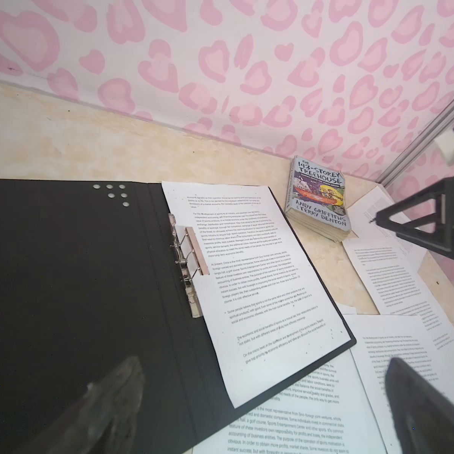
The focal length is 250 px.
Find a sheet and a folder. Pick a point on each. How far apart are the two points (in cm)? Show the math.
Sheet: pixel (274, 322), depth ≈ 33.7 cm
Folder: pixel (49, 278), depth ≈ 25.0 cm
Gap across the image ≈ 23.6 cm
Depth gap = 33.7 - 25.0 = 8.7 cm
Distance = √(gap across the image² + depth gap²) = √(23.6² + 8.7²) = 25.2 cm
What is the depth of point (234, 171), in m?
0.499
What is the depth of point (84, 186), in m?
0.329
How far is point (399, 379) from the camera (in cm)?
8.5
